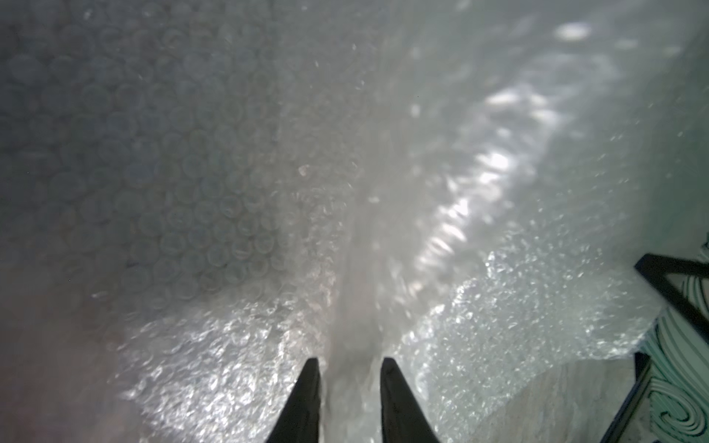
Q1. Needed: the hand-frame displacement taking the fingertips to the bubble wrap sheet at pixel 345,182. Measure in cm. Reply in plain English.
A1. Your fingertips get to the bubble wrap sheet at pixel 345,182 if you move the hand 0.3 cm left, 4.6 cm up and 7.0 cm forward.

